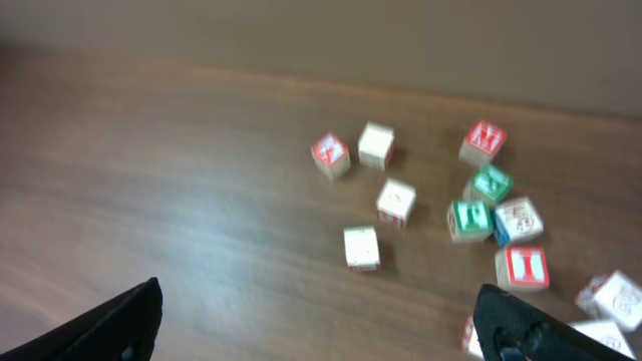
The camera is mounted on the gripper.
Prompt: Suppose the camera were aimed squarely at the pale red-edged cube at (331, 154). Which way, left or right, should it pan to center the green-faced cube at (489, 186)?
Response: right

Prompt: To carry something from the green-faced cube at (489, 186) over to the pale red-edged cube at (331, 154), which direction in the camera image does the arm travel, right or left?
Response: left

